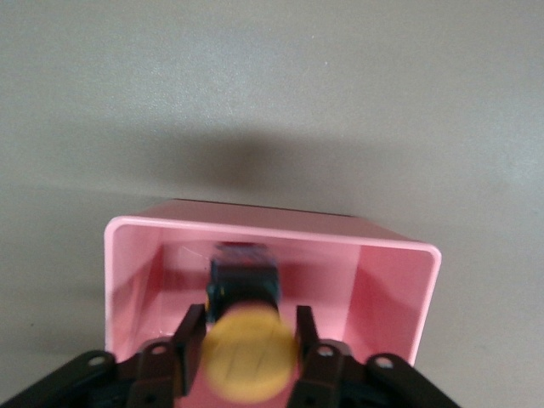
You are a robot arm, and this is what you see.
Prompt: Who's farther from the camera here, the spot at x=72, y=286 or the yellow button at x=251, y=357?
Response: the spot at x=72, y=286

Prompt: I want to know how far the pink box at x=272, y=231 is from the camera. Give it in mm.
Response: 142 millimetres

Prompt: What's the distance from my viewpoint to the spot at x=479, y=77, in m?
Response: 0.208 metres

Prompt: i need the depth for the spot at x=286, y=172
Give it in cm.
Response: 20.6 centimetres

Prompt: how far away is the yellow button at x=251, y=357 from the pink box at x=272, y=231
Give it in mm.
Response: 51 millimetres

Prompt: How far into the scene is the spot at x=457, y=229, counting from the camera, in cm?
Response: 23.0 centimetres

